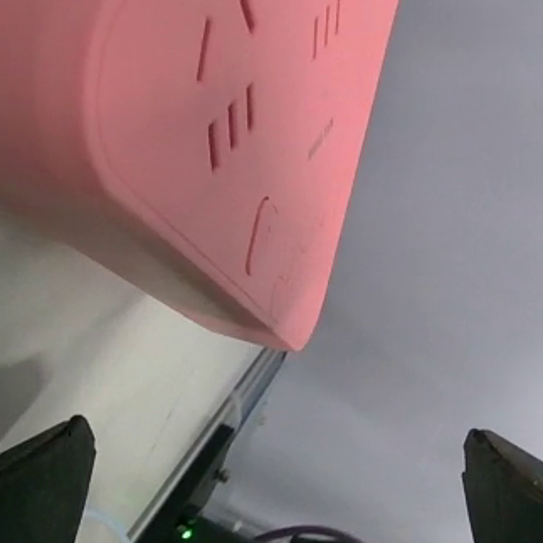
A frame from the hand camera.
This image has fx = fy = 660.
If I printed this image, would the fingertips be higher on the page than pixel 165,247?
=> No.
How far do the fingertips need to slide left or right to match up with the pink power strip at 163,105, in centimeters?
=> That's 1.0 cm left.
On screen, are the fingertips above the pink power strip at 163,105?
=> No.
